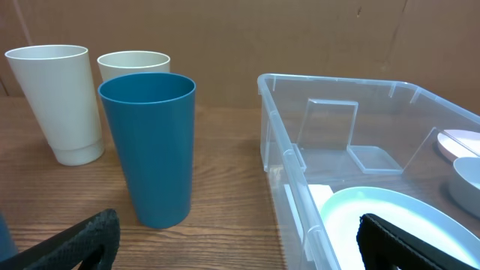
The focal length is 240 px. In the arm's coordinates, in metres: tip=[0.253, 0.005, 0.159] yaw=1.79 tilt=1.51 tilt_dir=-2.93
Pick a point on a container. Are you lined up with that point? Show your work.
Container: at (352, 130)
Spot straight below the gripper: below the picture
Offset right in the picture ≈ 0.223 m
Offset up in the picture ≈ 0.339 m
Picture right, in the arm's axes = (cos(yaw), sin(yaw)) = (cos(1.79), sin(1.79)) = (-0.217, 0.976)
Picture up, in the arm's axes = (-sin(yaw), cos(yaw)) = (-0.976, -0.217)
Move = offset right × picture right + offset up × picture up = 0.223 × (-0.217, 0.976) + 0.339 × (-0.976, -0.217) = (-0.379, 0.144) m
Target = tip + move = (0.253, 0.005) + (-0.379, 0.144) = (-0.126, 0.149) m
Distance to move = √((-0.379)² + 0.144²) = 0.405 m
Lined up (within 0.02 m)? 0.405 ≥ 0.02, so no
